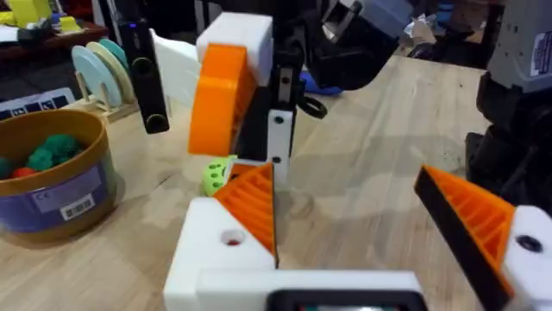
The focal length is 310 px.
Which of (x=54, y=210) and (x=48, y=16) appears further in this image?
(x=48, y=16)

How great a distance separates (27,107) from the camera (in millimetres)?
1354

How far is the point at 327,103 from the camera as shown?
2.086 ft

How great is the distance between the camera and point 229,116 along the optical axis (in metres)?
0.154

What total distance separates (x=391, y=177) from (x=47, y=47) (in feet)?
4.779

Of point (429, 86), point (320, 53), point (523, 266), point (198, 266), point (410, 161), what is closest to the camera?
point (523, 266)

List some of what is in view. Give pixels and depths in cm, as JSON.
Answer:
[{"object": "holder", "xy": [128, 111], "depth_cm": 57.9}]

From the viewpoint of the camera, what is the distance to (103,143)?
34.2cm

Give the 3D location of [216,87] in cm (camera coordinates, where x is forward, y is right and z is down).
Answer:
(15.5, -2.8, -3.5)

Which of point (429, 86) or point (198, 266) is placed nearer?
point (198, 266)

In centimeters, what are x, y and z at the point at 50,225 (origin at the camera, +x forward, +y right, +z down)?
(32.3, -22.9, 6.9)

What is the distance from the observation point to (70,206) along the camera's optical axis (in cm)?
32.4

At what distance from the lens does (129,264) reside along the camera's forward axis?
0.326m

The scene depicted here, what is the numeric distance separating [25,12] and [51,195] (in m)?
1.457

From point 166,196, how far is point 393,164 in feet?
1.086

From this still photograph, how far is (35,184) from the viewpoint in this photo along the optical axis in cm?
29.0

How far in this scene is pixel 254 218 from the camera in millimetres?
167
